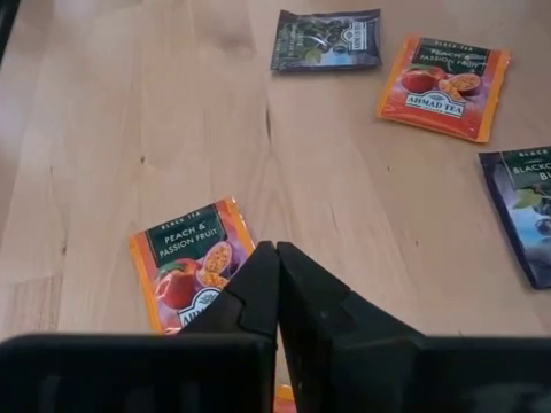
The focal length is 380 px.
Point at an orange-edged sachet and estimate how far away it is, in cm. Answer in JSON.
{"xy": [448, 73], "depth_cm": 23.8}
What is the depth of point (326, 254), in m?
0.197
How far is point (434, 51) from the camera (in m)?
0.249
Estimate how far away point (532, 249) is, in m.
0.176
